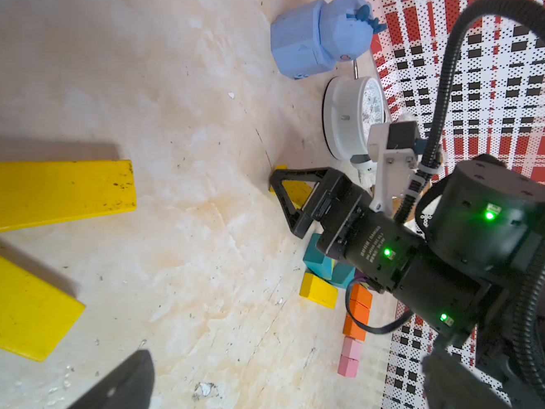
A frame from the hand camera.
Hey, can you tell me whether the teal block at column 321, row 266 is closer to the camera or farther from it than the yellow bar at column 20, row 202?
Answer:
farther
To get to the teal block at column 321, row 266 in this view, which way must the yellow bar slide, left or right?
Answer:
right
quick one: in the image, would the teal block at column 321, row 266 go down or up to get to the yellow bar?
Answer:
up
